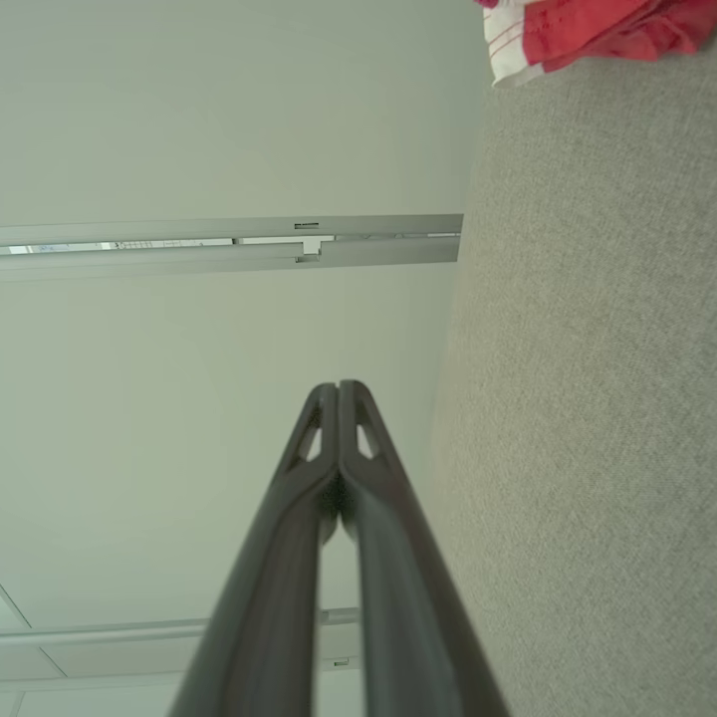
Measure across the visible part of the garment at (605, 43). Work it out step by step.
Real span ≈ 7.5 cm
Edge pixels: (488, 43), (701, 43)
Span in pixels = 701 - 488 = 213 px
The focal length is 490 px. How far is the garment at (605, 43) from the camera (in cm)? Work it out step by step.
Distance from the camera = focal length · real span / span in pixels = 490 · 7.5 / 213 = 17.3 cm
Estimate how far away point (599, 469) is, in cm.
20.8
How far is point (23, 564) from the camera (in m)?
1.028
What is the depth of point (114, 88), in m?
0.594
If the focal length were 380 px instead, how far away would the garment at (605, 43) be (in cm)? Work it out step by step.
Distance from the camera = focal length · real span / span in pixels = 380 · 7.5 / 213 = 13.4 cm
